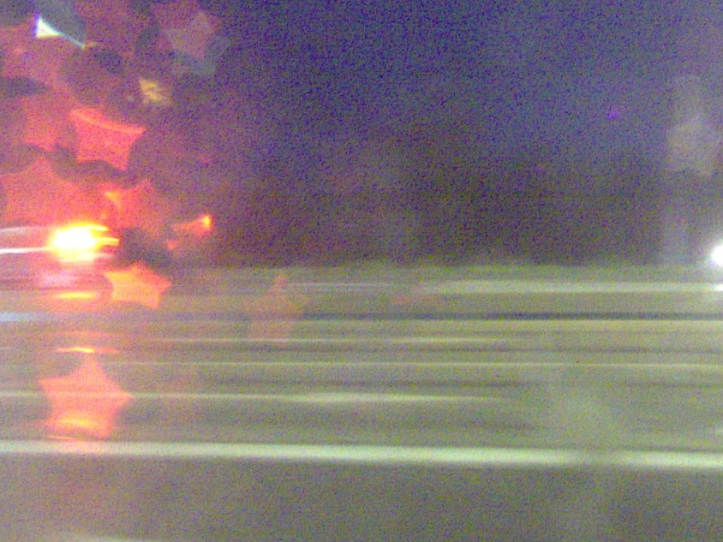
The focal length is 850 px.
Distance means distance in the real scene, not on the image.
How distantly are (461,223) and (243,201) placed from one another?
4291cm

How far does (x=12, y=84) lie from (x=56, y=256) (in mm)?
22802

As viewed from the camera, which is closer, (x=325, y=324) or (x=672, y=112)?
(x=325, y=324)

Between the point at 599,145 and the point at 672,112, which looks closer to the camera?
the point at 672,112

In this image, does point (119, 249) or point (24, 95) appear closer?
point (119, 249)

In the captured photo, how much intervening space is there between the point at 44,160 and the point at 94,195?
282cm

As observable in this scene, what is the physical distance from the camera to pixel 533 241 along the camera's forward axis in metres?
33.8

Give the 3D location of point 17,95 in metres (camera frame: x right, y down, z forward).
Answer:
(-15.32, -7.72, 39.72)

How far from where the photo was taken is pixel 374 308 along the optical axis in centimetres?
1231

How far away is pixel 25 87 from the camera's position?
133 ft

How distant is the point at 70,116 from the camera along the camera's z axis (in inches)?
1727

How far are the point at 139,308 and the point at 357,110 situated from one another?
3012cm

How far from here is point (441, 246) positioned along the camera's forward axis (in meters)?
35.3

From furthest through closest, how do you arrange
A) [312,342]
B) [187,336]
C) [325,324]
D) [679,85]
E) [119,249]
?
[679,85] > [119,249] > [325,324] > [187,336] > [312,342]

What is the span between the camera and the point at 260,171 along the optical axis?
240ft

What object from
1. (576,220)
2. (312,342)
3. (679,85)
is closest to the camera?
(312,342)

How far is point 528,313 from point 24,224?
36.1 meters

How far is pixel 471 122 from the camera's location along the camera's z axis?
33.7 m

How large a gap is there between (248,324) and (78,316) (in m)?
2.84

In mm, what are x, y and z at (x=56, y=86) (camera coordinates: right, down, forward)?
(-14810, -8844, 43153)

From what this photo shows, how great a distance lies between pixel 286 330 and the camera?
36.7 ft

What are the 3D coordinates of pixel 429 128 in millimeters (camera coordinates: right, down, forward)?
(3351, -6703, 41021)

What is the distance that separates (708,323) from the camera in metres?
10.6
